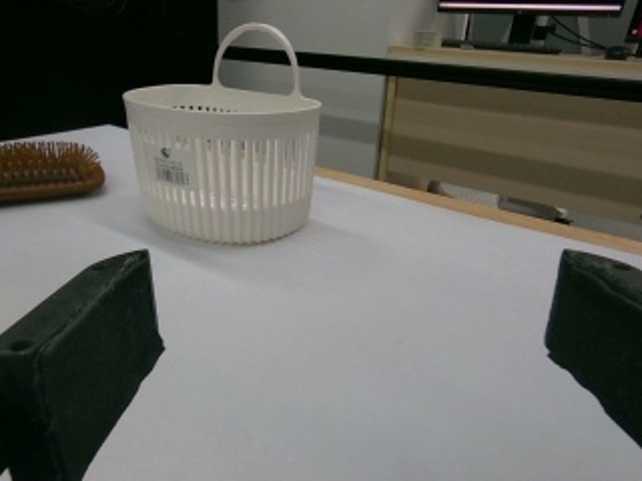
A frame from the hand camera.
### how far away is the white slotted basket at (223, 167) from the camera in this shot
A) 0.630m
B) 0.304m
B

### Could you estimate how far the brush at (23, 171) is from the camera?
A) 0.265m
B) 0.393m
B

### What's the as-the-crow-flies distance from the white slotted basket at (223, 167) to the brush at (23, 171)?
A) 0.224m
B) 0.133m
A

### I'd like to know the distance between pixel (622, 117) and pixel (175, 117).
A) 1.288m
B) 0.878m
A

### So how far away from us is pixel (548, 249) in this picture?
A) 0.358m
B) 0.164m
A

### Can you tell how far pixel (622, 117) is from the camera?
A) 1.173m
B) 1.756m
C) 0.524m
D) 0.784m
A

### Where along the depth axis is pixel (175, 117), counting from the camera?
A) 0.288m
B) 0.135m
A

